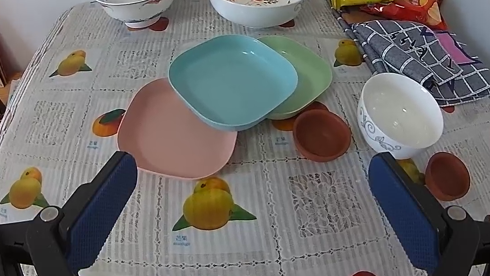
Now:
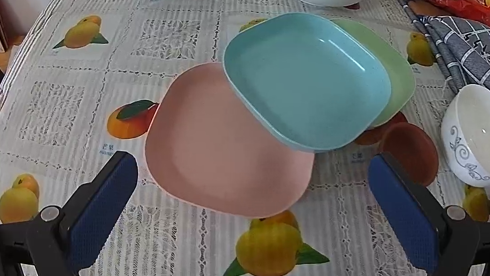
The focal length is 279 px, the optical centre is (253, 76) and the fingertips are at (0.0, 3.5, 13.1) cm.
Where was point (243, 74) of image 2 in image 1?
[186, 84]
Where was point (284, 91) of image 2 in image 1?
[215, 92]
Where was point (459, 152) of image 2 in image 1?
[367, 127]
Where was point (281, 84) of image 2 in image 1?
[214, 87]
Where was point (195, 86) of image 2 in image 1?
[153, 96]
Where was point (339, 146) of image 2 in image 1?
[248, 122]
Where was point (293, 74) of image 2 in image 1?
[223, 80]
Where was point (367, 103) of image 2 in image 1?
[277, 94]
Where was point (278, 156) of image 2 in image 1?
[213, 140]
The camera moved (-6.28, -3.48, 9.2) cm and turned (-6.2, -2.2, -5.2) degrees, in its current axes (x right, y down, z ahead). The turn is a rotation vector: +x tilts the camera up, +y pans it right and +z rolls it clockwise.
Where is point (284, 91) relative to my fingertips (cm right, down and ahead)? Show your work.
In image 1: (215, 92)
Lens distortion: small
Without the rotation = (215, 92) rotated by (6.2, 2.2, 5.2) degrees = (226, 59)
Parallax in x = 226 - 284 = -58 px
Pixels from centre = 226 - 253 = -27 px
Depth = (focal length * move right - pixels from centre * move ahead) / parallax = (279 * (-6.28) - (-27) * 9.2) / (-58) = (-1752.12 - (-248.4)) / (-58) = -1503.72 / (-58) = 25.9 cm
Right of the camera = (x - centre x) * depth / focal length = (284 - 253) * 25.9 / 279 = 2.9 cm
Down from the camera = (y - centre y) * depth / focal length = (91 - 76) * 25.9 / 279 = 1.4 cm
From the fingertips = (right, down, depth) - fingertips = (2.9, 1.4, 25.9) - (0.0, 3.5, 13.1) = (2.9, -2.1, 12.8) cm
Is that point where the fingertips would close? no
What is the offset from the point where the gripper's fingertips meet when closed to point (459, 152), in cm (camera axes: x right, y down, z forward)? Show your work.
In image 1: (367, 127)
Lens distortion: too large to triangulate
Estimated depth ≈ 21.3 cm
Right of the camera ≈ 20.4 cm
Down from the camera ≈ 7.5 cm
From the fingertips = (right, down, depth) - fingertips = (20.4, 7.5, 21.3) - (0.0, 3.5, 13.1) = (20.4, 4.0, 8.2) cm
Is that point where the fingertips would close? no
